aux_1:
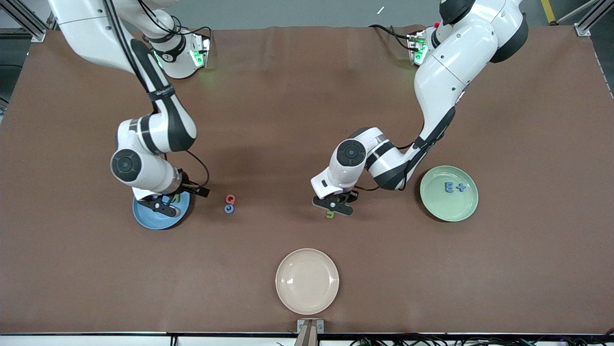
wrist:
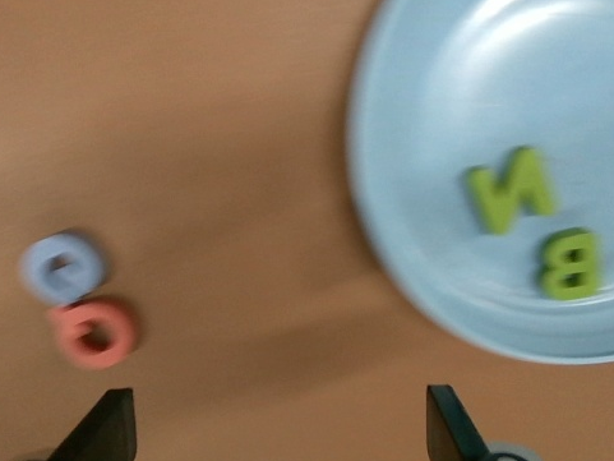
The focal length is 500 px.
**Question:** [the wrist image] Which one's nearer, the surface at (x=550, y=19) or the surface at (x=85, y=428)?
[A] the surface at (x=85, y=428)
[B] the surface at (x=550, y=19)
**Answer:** [A] the surface at (x=85, y=428)

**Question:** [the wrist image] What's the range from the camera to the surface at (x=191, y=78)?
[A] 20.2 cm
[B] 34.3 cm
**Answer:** [A] 20.2 cm

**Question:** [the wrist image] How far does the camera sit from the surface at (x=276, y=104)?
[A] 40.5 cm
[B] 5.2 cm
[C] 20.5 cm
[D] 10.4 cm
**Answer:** [C] 20.5 cm

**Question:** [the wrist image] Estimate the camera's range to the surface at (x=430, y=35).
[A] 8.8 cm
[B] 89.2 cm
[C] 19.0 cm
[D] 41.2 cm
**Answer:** [C] 19.0 cm

